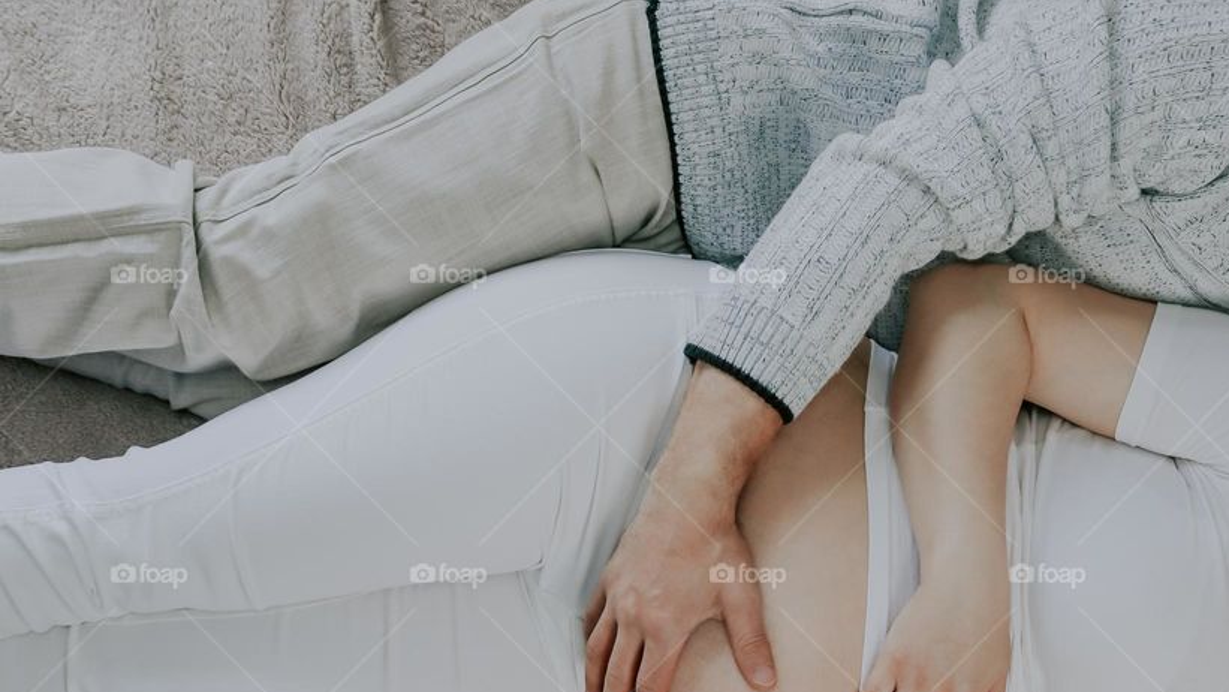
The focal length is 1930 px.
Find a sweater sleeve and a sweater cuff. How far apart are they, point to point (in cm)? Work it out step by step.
Sweater sleeve: pixel (1005, 147), depth ≈ 125.1 cm
Sweater cuff: pixel (758, 355), depth ≈ 124.2 cm
Difference across the image ≈ 20.9 cm
Depth difference = 125.1 - 124.2 = 0.9 cm
Total distance = sqrt(difference across the image^2 + depth difference^2) = sqrt(20.9^2 + 0.9^2) = 20.9 cm
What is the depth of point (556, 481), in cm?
125.7
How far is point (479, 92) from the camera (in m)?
1.322
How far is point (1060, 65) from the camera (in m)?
1.250
